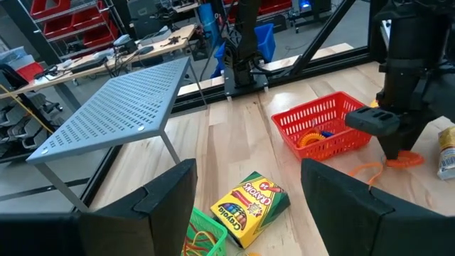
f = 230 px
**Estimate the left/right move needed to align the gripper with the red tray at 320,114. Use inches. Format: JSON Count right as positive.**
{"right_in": 6.7}

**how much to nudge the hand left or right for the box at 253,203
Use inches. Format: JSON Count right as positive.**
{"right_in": 1.0}

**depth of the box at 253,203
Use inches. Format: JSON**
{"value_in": 13.2}

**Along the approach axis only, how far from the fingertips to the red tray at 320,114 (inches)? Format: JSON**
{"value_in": 13.8}

